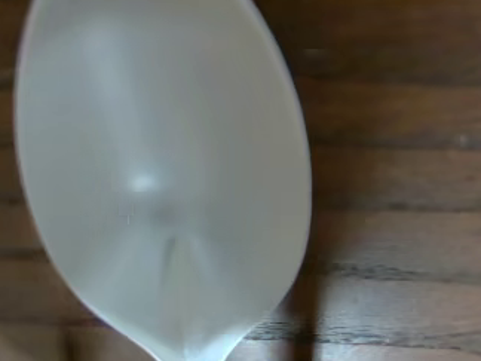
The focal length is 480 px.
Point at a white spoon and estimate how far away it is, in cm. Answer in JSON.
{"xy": [164, 138], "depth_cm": 6.7}
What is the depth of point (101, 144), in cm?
6.7
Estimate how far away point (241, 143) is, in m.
0.066
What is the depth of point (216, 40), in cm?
6.1
